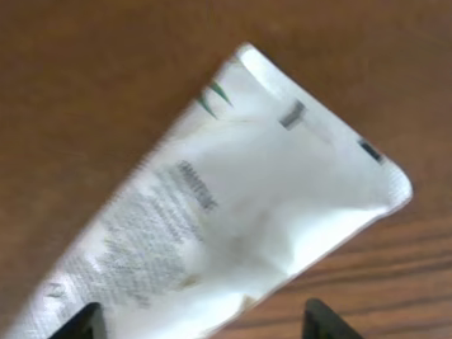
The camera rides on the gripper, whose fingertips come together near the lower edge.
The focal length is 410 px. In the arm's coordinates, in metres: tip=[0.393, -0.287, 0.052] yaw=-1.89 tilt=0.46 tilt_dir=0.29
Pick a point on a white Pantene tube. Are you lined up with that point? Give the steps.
White Pantene tube: at (260, 184)
Going straight down, the gripper lands at: (246, 258)
Error right in the image ≈ 0.005 m
Error up in the image ≈ 0.027 m
Image right, in the arm's axes = (cos(yaw), sin(yaw)) = (cos(-1.89), sin(-1.89)) = (-0.314, -0.949)
Image up, in the arm's axes = (-sin(yaw), cos(yaw)) = (0.949, -0.314)
Move = error right × image right + error up × image up = 0.005 × (-0.314, -0.949) + 0.027 × (0.949, -0.314) = (0.024, -0.013) m
Goal = tip + move = (0.393, -0.287) + (0.024, -0.013) = (0.417, -0.300) m
Distance to move = √(0.024² + (-0.013)²) = 0.027 m
Lined up (within 0.02 m)? 0.027 ≥ 0.02, so no
